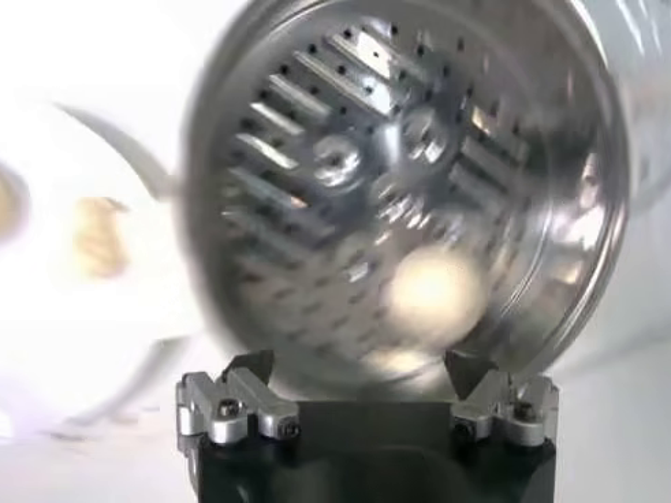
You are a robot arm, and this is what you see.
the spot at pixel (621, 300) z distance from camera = 50.5 centimeters
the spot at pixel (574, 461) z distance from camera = 40.1 centimeters
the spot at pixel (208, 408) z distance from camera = 14.7 centimeters
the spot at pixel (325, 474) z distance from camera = 12.7 centimeters
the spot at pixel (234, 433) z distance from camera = 14.1 centimeters
